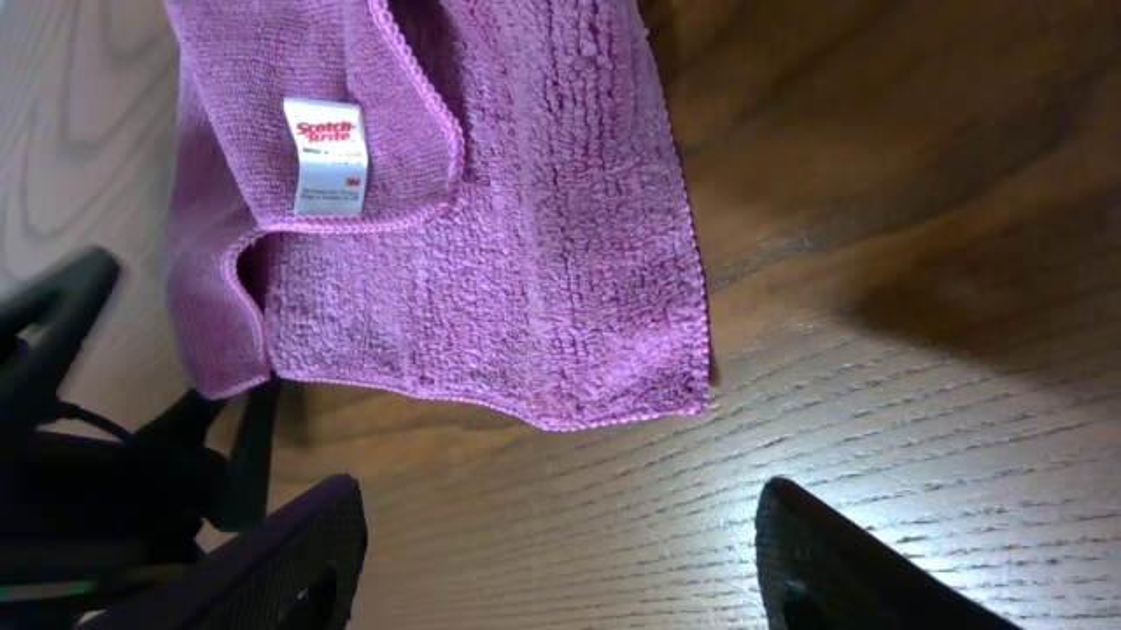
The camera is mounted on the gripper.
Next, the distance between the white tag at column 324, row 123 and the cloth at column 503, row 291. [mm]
69 millimeters
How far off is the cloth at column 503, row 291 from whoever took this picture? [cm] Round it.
16 centimeters
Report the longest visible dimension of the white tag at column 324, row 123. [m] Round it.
0.03 meters
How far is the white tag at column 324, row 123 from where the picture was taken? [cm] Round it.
16 centimeters
